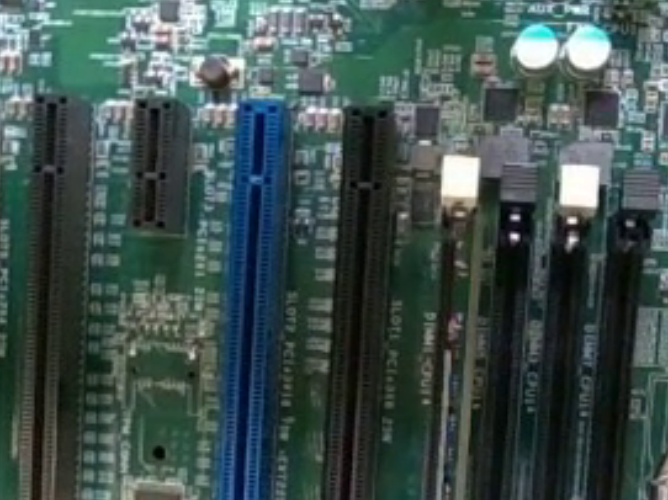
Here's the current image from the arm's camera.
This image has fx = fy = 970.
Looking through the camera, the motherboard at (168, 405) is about 0.196 m away.
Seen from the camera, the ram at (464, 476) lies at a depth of 0.184 m.
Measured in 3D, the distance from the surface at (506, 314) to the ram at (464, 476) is 0.032 m.
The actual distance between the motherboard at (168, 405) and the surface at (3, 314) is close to 0.039 m.
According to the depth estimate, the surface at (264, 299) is 0.187 m from the camera.
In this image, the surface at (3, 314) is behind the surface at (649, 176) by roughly 0.035 m.
